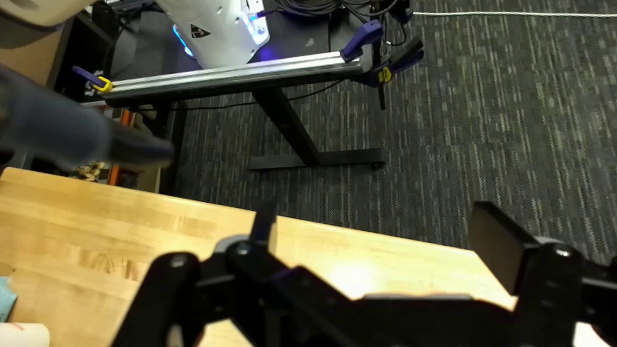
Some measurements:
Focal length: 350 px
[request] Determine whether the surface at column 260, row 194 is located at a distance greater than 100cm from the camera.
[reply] yep
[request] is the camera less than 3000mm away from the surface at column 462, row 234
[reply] yep
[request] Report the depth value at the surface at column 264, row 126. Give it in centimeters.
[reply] 172.1cm
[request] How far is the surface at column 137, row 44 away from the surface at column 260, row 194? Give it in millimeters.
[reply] 920mm
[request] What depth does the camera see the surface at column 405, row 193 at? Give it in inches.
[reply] 58.4in
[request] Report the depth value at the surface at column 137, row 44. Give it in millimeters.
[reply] 800mm
